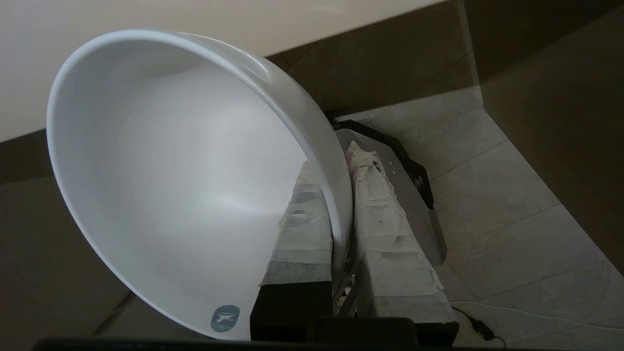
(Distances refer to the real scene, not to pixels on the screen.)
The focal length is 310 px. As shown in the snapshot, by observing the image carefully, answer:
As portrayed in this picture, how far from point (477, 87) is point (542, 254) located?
31.67 inches

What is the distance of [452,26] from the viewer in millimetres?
971

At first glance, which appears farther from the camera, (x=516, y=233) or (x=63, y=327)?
(x=516, y=233)

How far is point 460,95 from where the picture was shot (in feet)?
3.512

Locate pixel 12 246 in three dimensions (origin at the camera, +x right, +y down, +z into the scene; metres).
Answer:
(-0.846, 0.191, 0.872)

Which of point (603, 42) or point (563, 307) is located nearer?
point (603, 42)

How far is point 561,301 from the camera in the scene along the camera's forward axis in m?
1.426

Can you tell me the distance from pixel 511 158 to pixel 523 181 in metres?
0.113

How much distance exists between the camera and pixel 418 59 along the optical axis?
3.411 feet

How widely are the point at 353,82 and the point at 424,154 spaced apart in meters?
0.384

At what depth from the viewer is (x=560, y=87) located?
1.446 feet

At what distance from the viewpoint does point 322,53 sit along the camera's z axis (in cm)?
108.7

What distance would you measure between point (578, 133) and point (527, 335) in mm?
1610

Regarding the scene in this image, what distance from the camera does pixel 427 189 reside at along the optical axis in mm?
1043

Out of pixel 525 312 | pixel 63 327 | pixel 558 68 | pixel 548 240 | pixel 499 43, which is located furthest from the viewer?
pixel 525 312

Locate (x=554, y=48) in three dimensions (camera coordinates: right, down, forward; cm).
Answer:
(32.7, -17.6, 42.7)

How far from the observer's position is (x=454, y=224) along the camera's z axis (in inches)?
52.22

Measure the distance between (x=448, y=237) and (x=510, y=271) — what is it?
33.4 centimetres

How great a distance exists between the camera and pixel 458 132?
1.132 metres

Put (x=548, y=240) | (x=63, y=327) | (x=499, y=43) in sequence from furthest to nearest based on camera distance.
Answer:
(x=548, y=240) > (x=63, y=327) > (x=499, y=43)

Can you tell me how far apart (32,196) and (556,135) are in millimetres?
1309

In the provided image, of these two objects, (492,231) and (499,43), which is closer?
(499,43)

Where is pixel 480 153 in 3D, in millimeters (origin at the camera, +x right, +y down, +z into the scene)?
(607, -90, 1154)
